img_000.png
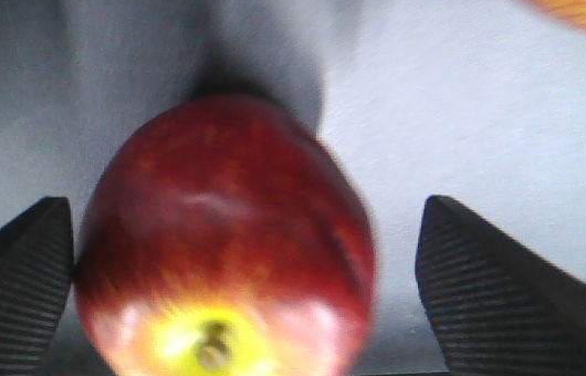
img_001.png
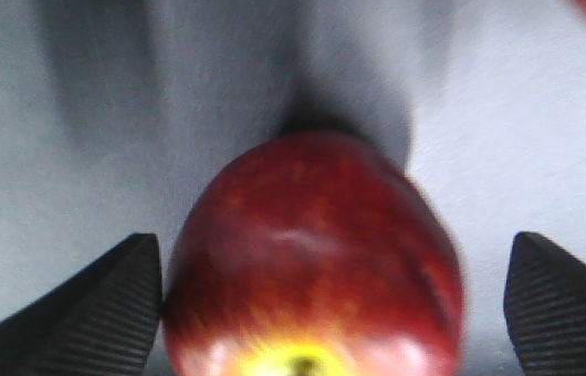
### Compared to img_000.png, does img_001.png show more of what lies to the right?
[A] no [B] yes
[A]

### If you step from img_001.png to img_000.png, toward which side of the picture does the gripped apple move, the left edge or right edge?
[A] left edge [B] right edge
[A]

